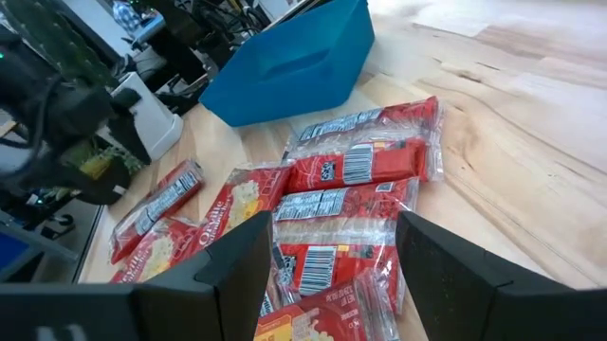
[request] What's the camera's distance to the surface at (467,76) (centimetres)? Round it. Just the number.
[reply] 31
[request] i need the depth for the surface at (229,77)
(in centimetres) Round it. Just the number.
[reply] 53
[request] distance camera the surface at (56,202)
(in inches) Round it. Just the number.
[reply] 26
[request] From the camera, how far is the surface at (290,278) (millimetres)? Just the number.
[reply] 228
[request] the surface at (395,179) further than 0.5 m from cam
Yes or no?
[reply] no
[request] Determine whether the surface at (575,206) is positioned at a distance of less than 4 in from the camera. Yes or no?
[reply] no
